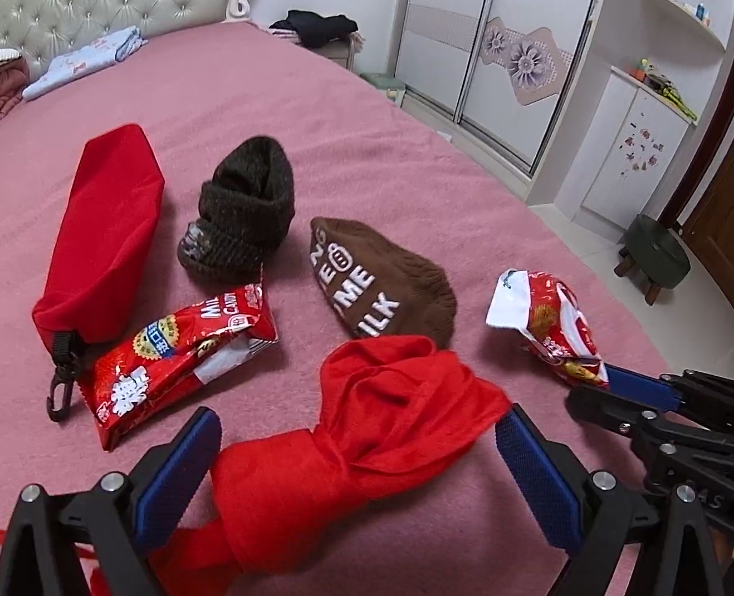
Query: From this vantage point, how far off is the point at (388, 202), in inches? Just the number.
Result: 9.7
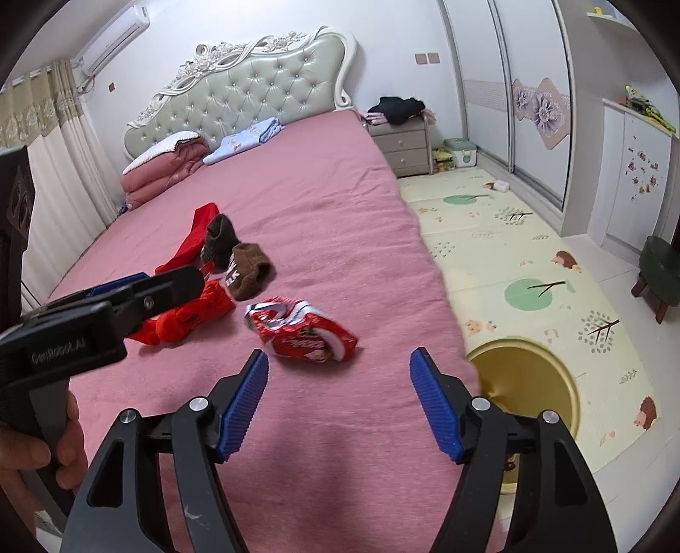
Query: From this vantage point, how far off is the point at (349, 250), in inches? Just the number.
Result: 12.2
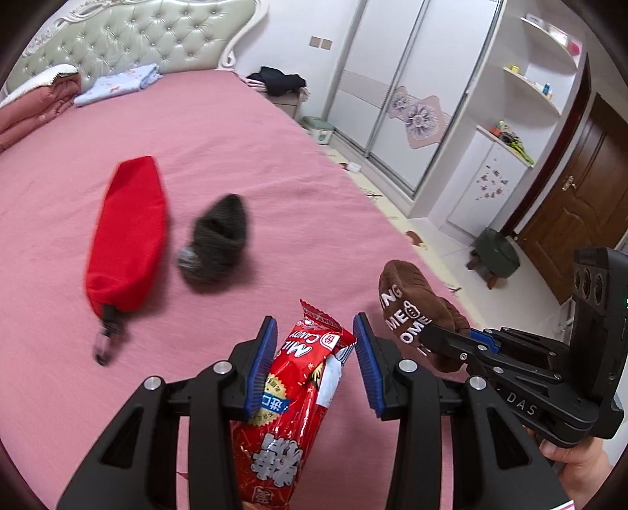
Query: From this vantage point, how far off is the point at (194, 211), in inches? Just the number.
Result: 9.9
